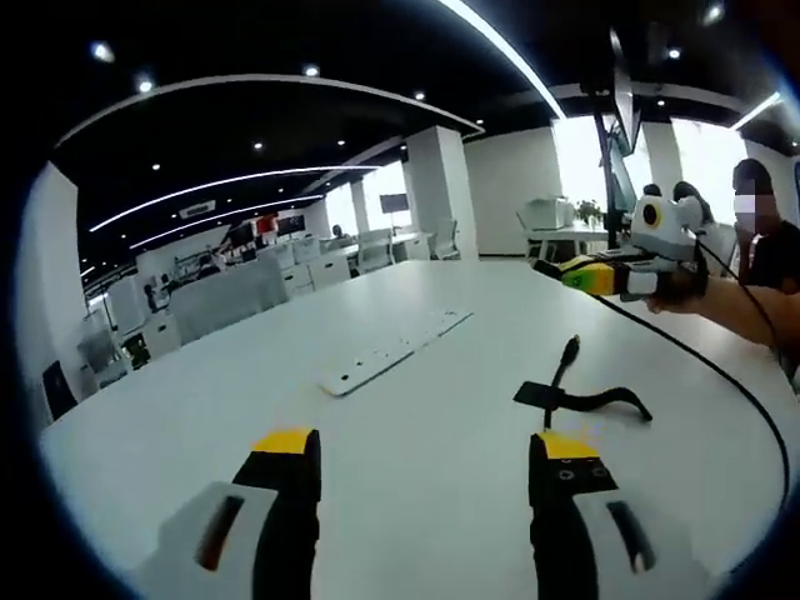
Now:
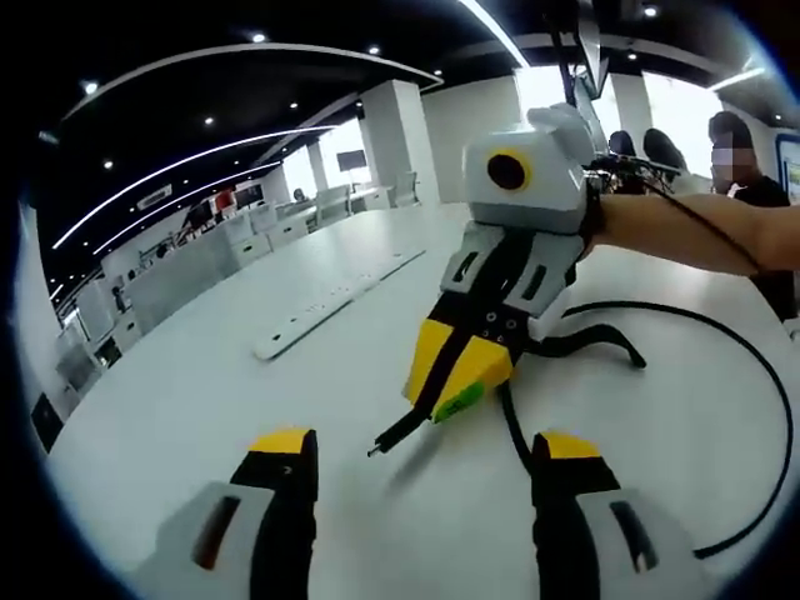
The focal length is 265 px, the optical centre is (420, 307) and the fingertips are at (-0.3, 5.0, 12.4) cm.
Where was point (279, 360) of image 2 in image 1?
[347, 399]
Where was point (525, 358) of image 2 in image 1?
[558, 414]
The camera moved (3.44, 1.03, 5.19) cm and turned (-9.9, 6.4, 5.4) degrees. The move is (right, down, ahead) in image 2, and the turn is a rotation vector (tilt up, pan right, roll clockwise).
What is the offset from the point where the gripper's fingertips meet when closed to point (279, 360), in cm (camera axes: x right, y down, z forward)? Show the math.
Match in image 1: (347, 399)
Lens distortion: too large to triangulate
Estimated depth: about 22.8 cm
Right of the camera: about -13.8 cm
Down from the camera: about 5.1 cm
From the fingertips = (right, down, depth) - fingertips = (-13.8, 5.1, 22.8) - (-0.3, 5.0, 12.4) = (-13.5, 0.1, 10.4) cm
Between the fingers? no
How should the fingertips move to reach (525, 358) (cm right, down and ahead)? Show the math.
Match in image 1: (558, 414)
Lens distortion: too large to triangulate
Estimated depth: about 17.5 cm
Right of the camera: about 7.4 cm
Down from the camera: about 3.6 cm
From the fingertips = (right, down, depth) - fingertips = (7.4, 3.6, 17.5) - (-0.3, 5.0, 12.4) = (7.7, -1.4, 5.1) cm
Between the fingers? no
